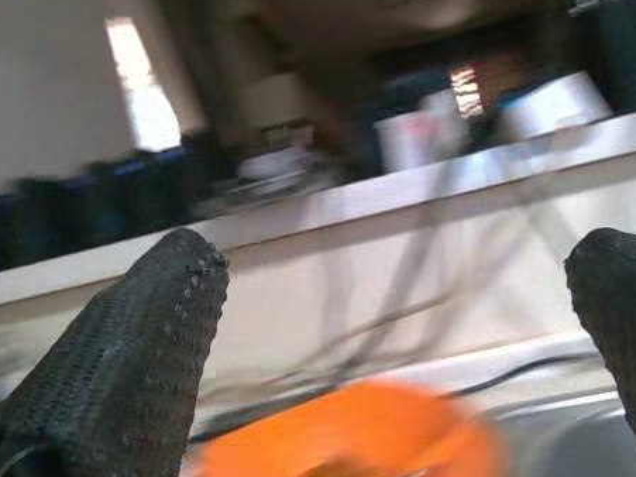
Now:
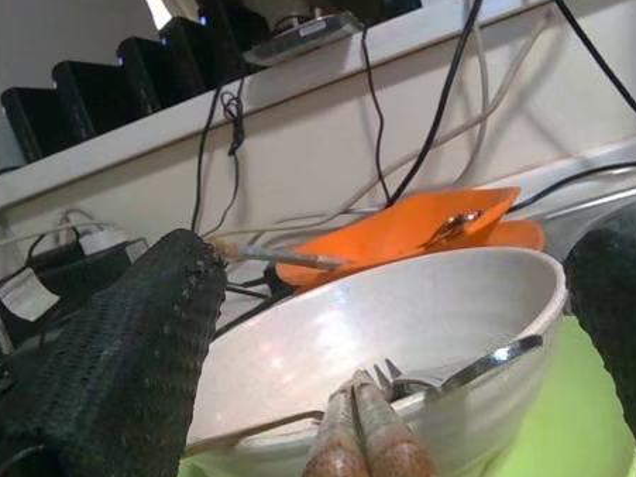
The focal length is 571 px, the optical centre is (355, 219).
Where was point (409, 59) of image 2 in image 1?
[374, 222]
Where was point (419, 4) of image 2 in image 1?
[387, 170]
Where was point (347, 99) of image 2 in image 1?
[307, 253]
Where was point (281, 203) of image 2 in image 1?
[225, 355]
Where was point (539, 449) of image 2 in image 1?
out of view
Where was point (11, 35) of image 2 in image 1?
out of view
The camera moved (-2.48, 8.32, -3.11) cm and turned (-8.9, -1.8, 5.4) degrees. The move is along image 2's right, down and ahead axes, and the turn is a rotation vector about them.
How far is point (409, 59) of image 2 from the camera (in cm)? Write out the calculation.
In image 1: (374, 222)
Lens distortion: small
Corrected for the turn = (374, 222) rotated by (8.9, 1.8, -5.4) degrees = (388, 130)
Disparity in y = 130 - 59 = 71 px
Pixels from centre = 130 - 219 = -89 px
Depth = (focal length × move down - pixels from centre × move ahead) / disparity = (571 × 8.32 - (-89) × (-3.11)) / 71 = (4750.72 - 276.79) / 71 = 4473.93 / 71 = 63.0 cm
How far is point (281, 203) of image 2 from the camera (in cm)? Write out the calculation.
In image 1: (225, 355)
Lens distortion: small
Corrected for the turn = (225, 355) rotated by (8.9, 1.8, -5.4) degrees = (256, 274)
Disparity in y = 274 - 203 = 71 px
Pixels from centre = 274 - 219 = 55 px
Depth = (focal length × move down - pixels from centre × move ahead) / disparity = (571 × 8.32 - 55 × (-3.11)) / 71 = (4750.72 - (-171.05)) / 71 = 4921.77 / 71 = 69.3 cm
